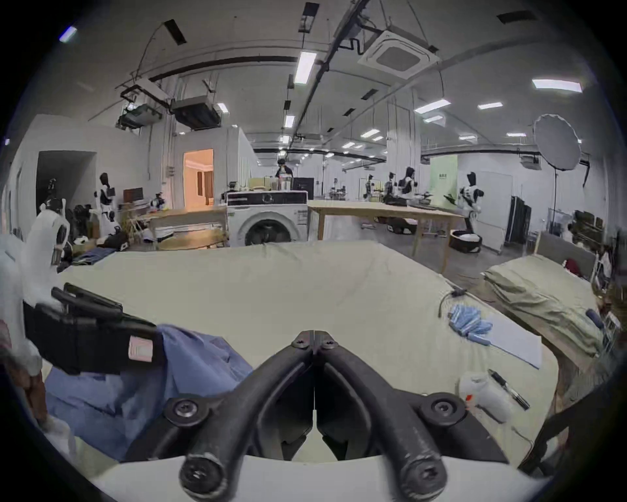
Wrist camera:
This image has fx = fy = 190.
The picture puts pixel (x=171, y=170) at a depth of 459.5 cm.
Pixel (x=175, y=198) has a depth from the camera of 503.3 cm.
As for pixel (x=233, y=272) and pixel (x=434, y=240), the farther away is pixel (x=434, y=240).
